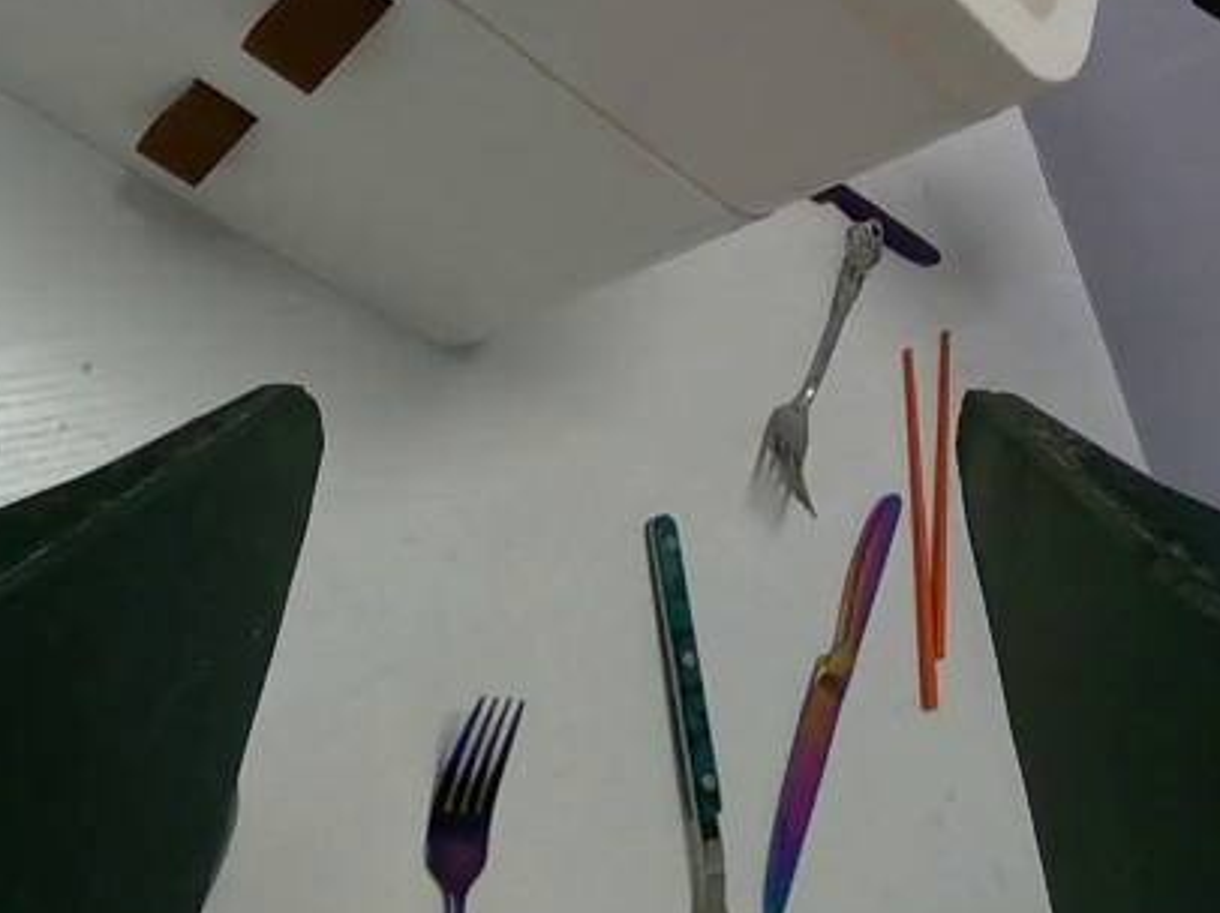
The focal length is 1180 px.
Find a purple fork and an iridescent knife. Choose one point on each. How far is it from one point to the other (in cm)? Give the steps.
Purple fork: pixel (473, 767), depth ~ 39.2 cm
Iridescent knife: pixel (872, 545), depth ~ 57.4 cm
Gap in the image plane ~ 16.7 cm
Depth gap = 57.4 - 39.2 = 18.2 cm
Straight-line distance = sqrt(gap in the image plane**2 + depth gap**2) = sqrt(16.7**2 + 18.2**2) = 24.7 cm
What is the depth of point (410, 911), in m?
0.366
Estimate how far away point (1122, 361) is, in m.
0.894
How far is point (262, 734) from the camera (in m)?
0.352
